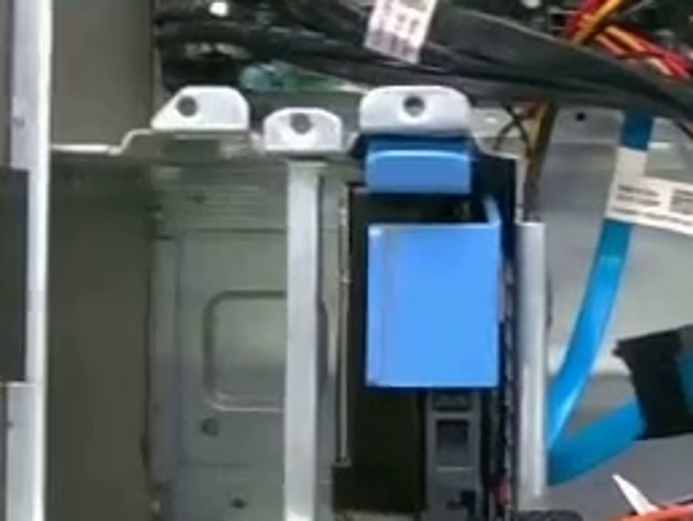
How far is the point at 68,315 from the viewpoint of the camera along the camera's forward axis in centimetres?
24.7

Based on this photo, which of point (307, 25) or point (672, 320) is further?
point (672, 320)

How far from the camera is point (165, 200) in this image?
1.082 feet

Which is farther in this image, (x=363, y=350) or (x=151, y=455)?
(x=151, y=455)

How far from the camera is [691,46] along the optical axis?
0.256 metres

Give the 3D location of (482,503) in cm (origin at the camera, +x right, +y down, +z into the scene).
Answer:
(2.3, 4.0, 17.9)

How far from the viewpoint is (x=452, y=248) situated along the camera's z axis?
17.1 cm

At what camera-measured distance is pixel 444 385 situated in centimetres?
17.2

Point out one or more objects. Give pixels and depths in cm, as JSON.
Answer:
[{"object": "disk", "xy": [433, 299], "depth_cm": 17.1}]

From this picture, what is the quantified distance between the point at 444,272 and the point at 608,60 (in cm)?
8.7

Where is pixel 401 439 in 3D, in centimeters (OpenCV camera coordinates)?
(0.9, 2.9, 17.8)

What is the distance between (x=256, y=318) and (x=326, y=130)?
167 mm

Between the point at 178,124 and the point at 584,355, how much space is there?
0.132m

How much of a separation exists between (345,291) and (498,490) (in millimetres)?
42

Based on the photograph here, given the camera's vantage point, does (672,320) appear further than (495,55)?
Yes

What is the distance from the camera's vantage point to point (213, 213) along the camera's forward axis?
0.328 m

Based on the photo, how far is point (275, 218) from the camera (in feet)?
1.073

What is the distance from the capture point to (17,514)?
0.168m
